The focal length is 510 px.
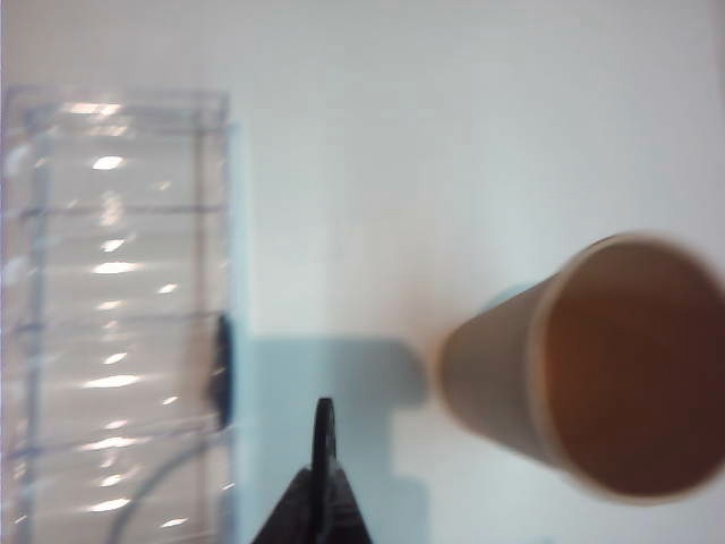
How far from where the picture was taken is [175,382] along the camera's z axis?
0.640ft

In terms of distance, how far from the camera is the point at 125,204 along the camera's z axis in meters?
0.20

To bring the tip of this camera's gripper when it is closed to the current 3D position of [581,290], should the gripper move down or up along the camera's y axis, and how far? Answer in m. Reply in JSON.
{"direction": "up", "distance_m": 0.030}

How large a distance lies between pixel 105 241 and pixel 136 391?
5.8 cm

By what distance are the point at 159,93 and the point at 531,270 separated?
0.603 feet

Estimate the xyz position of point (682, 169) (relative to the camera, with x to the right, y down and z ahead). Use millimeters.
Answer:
(169, -55, 280)

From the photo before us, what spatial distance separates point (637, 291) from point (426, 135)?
0.12 meters

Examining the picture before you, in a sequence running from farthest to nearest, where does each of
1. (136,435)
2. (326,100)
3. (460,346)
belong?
1. (326,100)
2. (460,346)
3. (136,435)

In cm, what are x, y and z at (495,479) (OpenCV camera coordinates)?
(5.4, 9.0, 22.1)

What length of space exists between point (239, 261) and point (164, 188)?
0.04 metres

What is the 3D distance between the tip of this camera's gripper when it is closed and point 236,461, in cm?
11.4

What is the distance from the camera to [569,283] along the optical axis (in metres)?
0.18

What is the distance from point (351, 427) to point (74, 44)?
19.5 cm

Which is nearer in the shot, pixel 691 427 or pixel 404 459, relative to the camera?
pixel 691 427

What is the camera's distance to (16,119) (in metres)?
0.20

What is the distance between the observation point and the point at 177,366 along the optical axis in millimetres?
197

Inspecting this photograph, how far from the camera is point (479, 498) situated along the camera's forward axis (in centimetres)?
21.8

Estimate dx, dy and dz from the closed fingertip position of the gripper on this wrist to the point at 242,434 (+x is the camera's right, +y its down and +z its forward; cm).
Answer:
(-4.0, 2.6, 10.3)

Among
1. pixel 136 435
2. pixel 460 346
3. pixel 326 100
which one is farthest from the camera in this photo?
pixel 326 100

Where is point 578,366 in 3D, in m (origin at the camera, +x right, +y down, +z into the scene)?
(0.088, 0.040, 0.217)

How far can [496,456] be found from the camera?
0.22 m

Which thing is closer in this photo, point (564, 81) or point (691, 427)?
point (691, 427)

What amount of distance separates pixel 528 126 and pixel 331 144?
10.3 centimetres

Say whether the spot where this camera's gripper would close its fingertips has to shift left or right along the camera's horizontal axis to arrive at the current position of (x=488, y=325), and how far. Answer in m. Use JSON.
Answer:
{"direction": "right", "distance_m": 0.052}

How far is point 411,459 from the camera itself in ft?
0.70

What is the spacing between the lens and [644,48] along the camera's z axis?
0.29m

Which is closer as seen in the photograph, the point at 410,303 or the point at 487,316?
the point at 487,316
